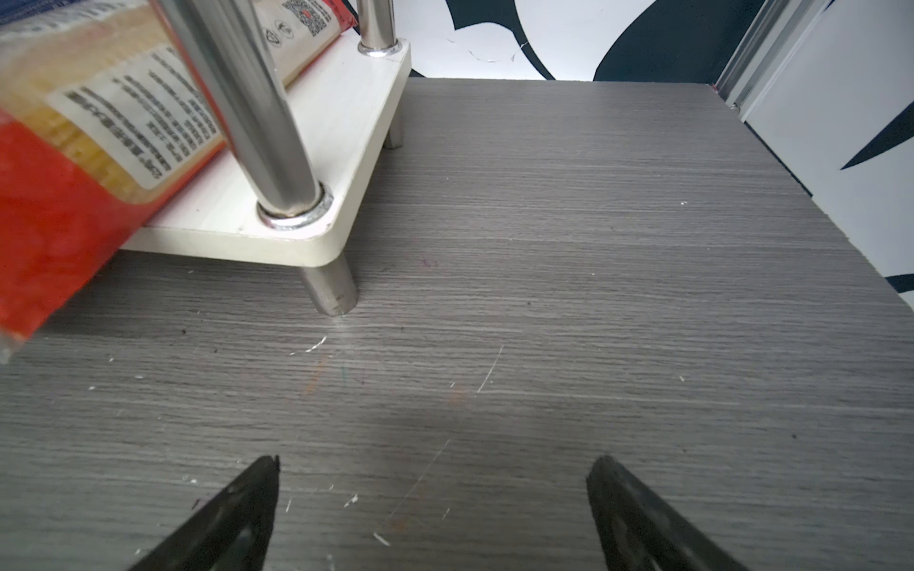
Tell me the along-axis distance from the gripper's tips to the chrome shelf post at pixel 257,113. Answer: Only counting the approach direction, the chrome shelf post at pixel 257,113 is forward of the fingertip plane by 2.0 inches.
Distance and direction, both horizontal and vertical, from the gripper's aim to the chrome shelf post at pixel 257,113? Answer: Getting the TCP in line with the chrome shelf post at pixel 257,113 takes 2.1 inches to the left and 3.5 inches up.
